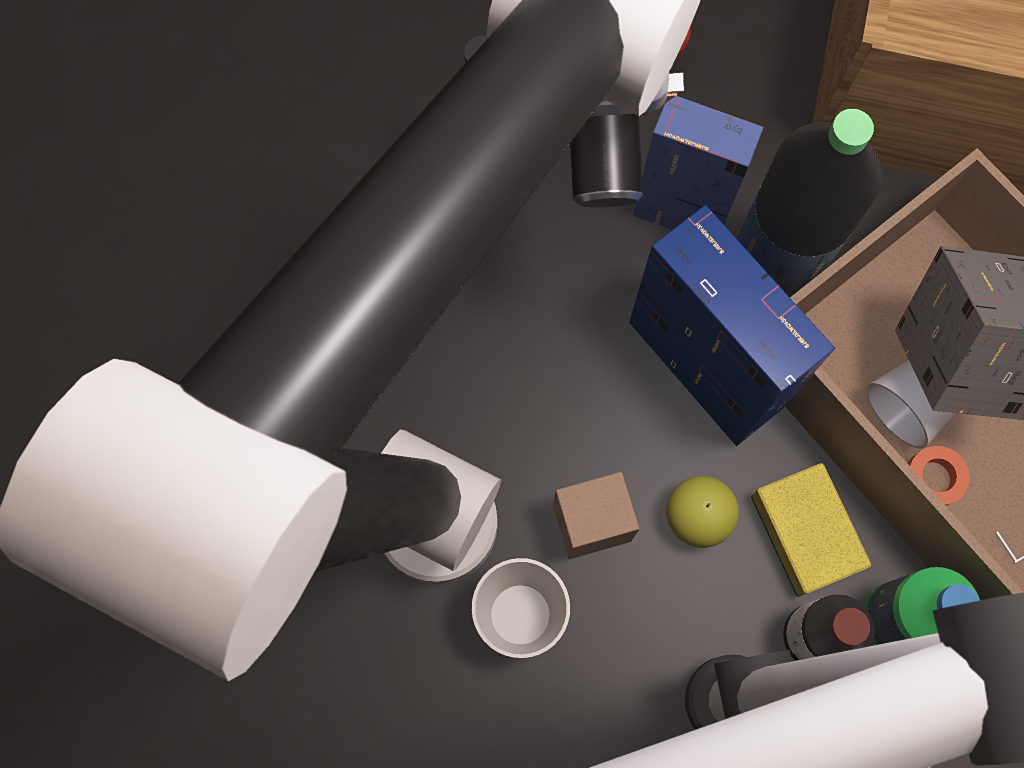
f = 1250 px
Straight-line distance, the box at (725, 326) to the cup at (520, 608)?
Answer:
The actual distance between the box at (725, 326) and the cup at (520, 608) is close to 333mm.
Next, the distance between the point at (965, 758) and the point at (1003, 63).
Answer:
The distance separating the point at (965, 758) and the point at (1003, 63) is roughly 612mm.
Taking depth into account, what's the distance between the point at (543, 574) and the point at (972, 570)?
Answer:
Straight-line distance, the point at (543, 574) to the point at (972, 570): 370mm.
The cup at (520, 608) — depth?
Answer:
From where the picture was taken, the cup at (520, 608) is about 1145mm away.
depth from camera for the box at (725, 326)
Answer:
From the viewpoint of this photo, the box at (725, 326) is 1003mm away.
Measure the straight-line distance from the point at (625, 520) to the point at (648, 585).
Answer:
The 3D distance between the point at (625, 520) and the point at (648, 585) comes to 100mm.
